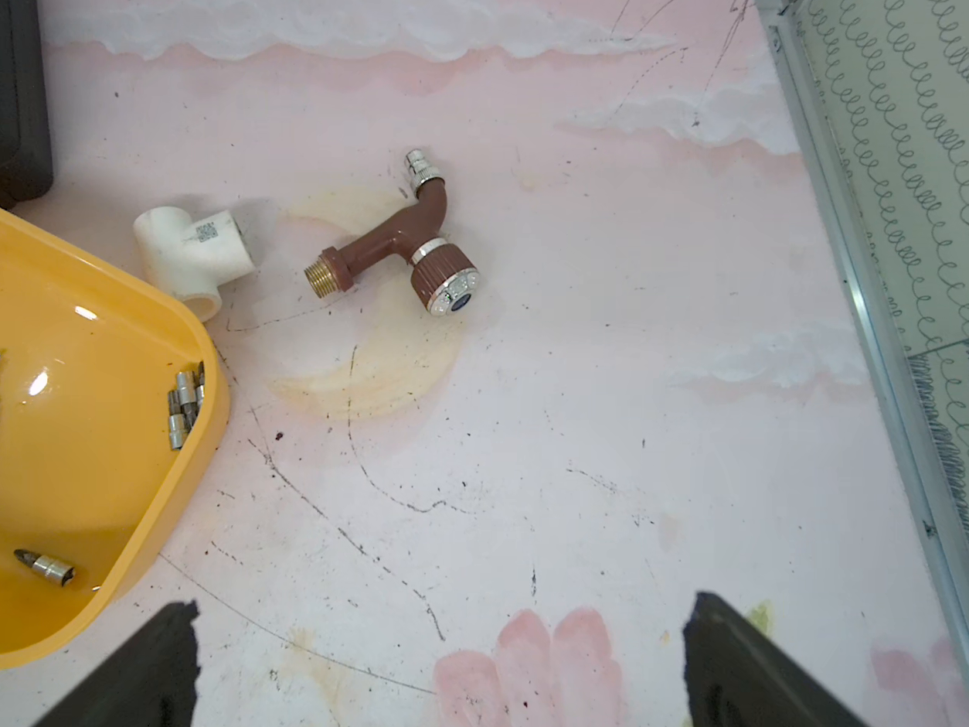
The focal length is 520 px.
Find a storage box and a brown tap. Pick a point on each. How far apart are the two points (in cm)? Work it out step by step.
Storage box: at (23, 276), depth ≈ 31.8 cm
Brown tap: at (411, 226), depth ≈ 32.7 cm
Difference in the image plane ≈ 24.0 cm
Depth difference = 32.7 − 31.8 = 0.9 cm
Total distance = √(difference in the image plane² + depth difference²) = √(24.0² + 0.9²) = 24.0 cm
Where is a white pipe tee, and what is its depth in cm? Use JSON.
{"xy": [192, 254], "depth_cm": 29.8}
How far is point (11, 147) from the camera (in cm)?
29.7
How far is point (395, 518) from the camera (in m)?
0.30
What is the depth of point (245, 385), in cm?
31.5
